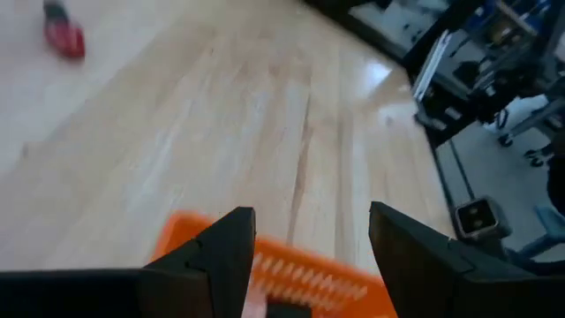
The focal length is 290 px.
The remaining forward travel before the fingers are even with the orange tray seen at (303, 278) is 44 millimetres.
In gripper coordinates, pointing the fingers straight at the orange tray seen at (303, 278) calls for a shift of 1 millimetre right and 71 millimetres down.
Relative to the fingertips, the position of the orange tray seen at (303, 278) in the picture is lower.
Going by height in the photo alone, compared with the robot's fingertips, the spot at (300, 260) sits lower.
